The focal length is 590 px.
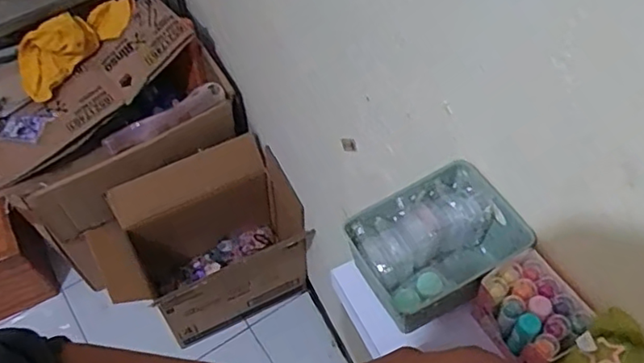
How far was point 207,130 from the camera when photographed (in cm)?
137.2

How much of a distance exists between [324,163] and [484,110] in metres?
1.234

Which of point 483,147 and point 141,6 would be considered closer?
point 483,147

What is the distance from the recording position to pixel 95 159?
4.206 feet

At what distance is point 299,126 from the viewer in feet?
5.771

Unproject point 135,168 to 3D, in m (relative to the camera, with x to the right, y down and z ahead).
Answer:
(-0.428, -0.030, 1.321)

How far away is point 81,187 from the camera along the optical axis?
4.194 ft

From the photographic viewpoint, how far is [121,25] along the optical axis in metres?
1.422

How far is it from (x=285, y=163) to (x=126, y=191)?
21.90 inches

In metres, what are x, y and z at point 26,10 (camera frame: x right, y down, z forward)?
(-0.668, -0.385, 1.299)

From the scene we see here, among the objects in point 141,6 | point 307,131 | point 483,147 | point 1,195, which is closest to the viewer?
point 483,147

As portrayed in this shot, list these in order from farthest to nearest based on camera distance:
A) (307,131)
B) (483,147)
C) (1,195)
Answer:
(307,131) > (1,195) > (483,147)

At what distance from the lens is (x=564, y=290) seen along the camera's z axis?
0.498 meters

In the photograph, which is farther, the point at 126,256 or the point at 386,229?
the point at 126,256

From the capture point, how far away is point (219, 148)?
1.398m

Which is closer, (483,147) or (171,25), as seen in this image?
(483,147)

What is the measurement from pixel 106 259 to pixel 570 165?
1270mm

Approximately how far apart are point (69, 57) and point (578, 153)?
1.227 m

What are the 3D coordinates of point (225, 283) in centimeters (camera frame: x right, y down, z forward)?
(-22.3, 23.5, 132.9)

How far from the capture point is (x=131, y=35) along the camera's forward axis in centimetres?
139.6

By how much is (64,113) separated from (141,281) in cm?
50.2

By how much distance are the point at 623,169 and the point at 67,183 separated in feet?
3.732

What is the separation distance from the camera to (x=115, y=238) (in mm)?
1427
